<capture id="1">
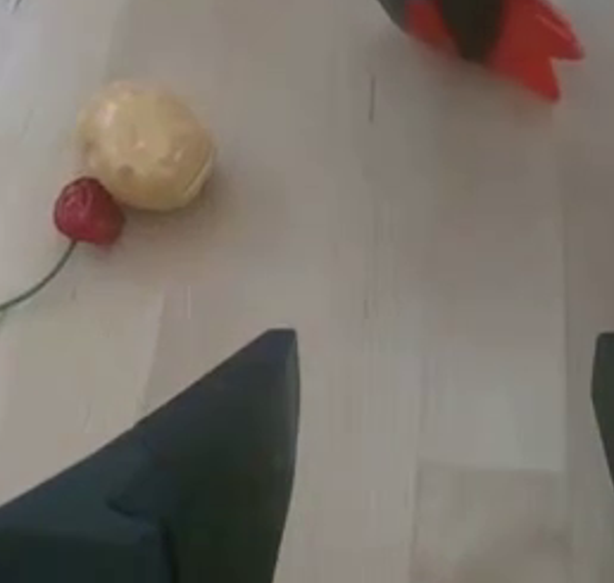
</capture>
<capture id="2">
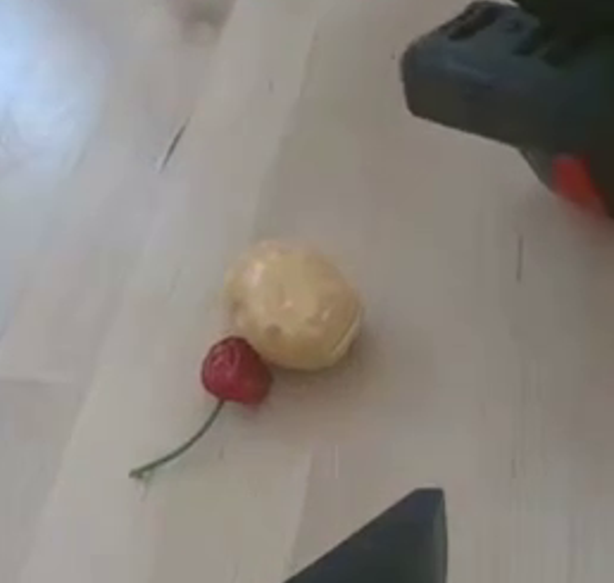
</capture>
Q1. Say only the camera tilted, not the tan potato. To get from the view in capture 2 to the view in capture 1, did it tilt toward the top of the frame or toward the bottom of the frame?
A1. toward the bottom of the frame

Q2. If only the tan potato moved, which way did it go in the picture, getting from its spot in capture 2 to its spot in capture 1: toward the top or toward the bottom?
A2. toward the top

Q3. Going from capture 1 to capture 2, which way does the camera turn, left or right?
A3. left

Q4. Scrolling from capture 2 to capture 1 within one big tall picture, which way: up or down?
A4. down

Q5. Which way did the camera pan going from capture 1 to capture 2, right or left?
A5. left

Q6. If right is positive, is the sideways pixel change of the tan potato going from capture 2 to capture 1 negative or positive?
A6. negative

